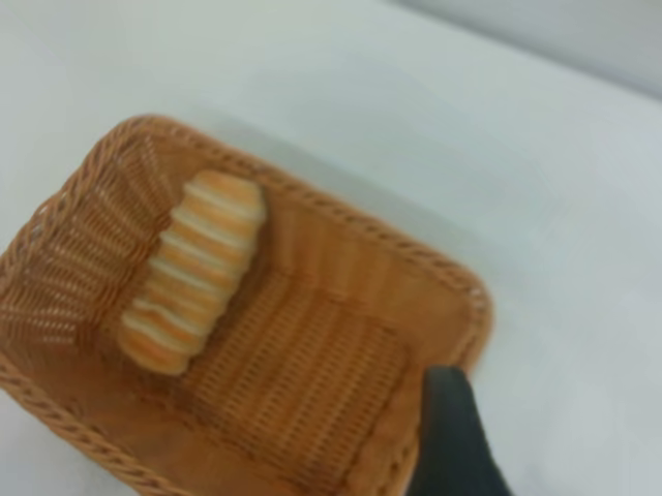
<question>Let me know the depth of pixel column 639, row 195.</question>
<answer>~482 millimeters</answer>
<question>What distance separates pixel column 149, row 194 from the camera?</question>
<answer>~471 millimeters</answer>
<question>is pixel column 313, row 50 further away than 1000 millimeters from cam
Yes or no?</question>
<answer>No</answer>
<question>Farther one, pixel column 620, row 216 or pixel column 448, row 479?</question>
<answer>Pixel column 620, row 216</answer>
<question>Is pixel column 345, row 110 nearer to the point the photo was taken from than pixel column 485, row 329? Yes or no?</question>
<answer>No</answer>
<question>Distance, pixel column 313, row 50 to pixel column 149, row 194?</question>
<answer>~208 millimeters</answer>
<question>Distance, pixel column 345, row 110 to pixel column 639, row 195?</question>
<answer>~242 millimeters</answer>
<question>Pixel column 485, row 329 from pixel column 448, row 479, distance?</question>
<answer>~298 millimeters</answer>
